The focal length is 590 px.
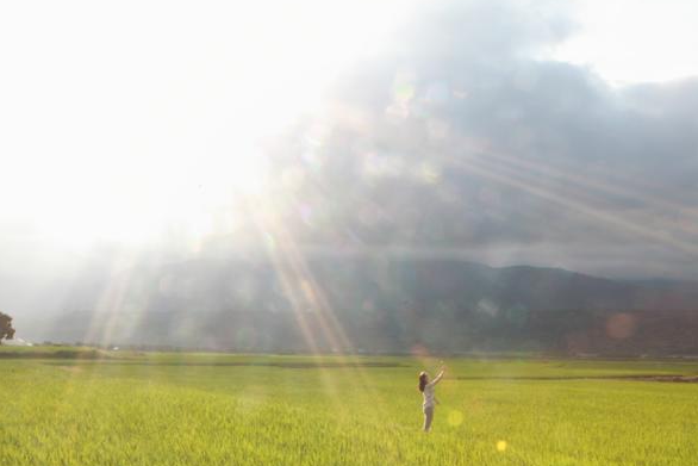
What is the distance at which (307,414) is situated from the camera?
16096mm

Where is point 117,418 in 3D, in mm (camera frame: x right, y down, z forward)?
(-5339, 4390, 13709)

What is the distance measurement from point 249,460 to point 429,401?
6.00 metres

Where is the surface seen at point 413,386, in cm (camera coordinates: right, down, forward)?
(430, 1024, 3745)

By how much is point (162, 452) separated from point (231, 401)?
39.8 feet

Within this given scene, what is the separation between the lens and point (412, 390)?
33.1 metres

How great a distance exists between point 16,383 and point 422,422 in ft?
66.0

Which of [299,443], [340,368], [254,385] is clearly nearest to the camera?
[299,443]

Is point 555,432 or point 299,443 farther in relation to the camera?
point 555,432

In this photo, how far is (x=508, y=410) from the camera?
20.8m

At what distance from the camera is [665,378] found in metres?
54.7

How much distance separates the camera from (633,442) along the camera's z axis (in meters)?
12.1

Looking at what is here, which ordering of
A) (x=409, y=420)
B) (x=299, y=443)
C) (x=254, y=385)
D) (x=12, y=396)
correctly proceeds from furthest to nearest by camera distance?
1. (x=254, y=385)
2. (x=12, y=396)
3. (x=409, y=420)
4. (x=299, y=443)

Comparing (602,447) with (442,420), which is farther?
(442,420)

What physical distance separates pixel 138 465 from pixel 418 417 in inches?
448

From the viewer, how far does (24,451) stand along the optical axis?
9.11 meters

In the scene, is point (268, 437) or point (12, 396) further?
point (12, 396)

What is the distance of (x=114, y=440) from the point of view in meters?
10.2

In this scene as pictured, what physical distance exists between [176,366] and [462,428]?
56.7m

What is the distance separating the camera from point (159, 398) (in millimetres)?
20302

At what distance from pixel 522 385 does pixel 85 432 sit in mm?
34426

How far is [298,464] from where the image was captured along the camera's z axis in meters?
7.87

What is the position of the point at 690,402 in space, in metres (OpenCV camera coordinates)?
(16.11, 8.04, 25.78)
